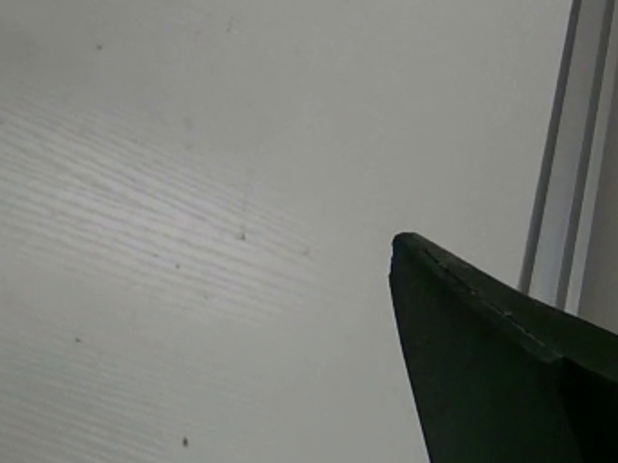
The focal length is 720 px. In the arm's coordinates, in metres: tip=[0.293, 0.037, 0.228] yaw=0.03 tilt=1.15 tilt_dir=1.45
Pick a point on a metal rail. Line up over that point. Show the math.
Metal rail: pixel (566, 119)
Going straight down, the gripper lands at: (56, 303)
Offset right in the picture ≈ 0.335 m
Offset up in the picture ≈ 0.125 m
Picture right, in the arm's axes = (cos(yaw), sin(yaw)) = (cos(0.03), sin(0.03)) = (1.000, 0.030)
Picture up, in the arm's axes = (-sin(yaw), cos(yaw)) = (-0.030, 1.000)
Move = offset right × picture right + offset up × picture up = 0.335 × (1.000, 0.030) + 0.125 × (-0.030, 1.000) = (0.331, 0.135) m
Target = tip + move = (0.293, 0.037) + (0.331, 0.135) = (0.624, 0.172) m
Distance to move = √(0.331² + 0.135²) = 0.357 m
Lined up before moving (within 0.02 m)? 0.357 ≥ 0.02, so no
